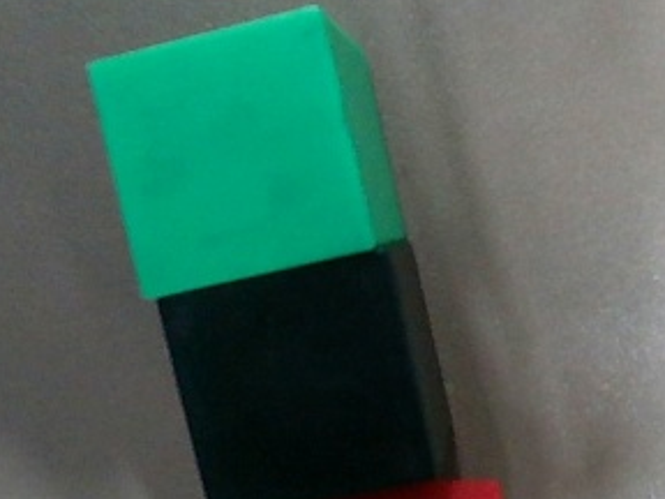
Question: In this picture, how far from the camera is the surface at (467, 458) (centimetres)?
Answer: 15.9 cm

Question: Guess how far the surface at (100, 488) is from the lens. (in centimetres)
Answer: 17.2 cm

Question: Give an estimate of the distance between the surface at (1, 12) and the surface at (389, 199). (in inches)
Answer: 3.2 in

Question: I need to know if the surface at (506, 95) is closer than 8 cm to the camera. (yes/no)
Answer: no

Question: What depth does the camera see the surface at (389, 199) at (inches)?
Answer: 5.8 in

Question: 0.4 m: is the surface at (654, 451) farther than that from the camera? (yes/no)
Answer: no

